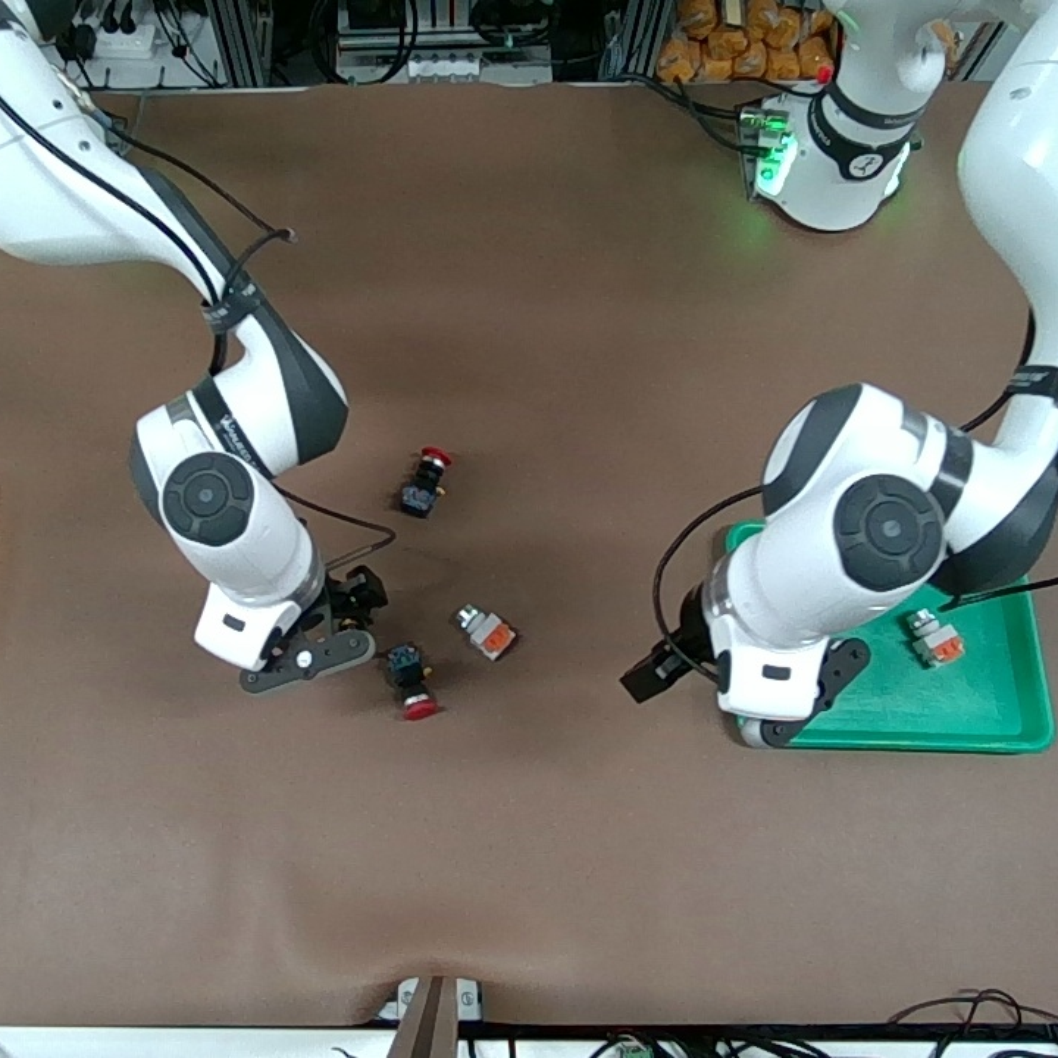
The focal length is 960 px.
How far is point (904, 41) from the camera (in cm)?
99.4
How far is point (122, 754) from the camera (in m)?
1.045
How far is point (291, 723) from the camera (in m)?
1.052
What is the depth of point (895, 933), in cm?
96.8
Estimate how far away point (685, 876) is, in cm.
99.5
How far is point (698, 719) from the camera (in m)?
1.046
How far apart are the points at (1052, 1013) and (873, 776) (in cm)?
26.3
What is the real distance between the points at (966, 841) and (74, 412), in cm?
112.5
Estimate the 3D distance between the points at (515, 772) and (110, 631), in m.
0.482
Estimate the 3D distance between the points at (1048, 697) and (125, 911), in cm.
100.6
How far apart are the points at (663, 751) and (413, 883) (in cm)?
30.0
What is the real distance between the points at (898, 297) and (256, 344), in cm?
89.3
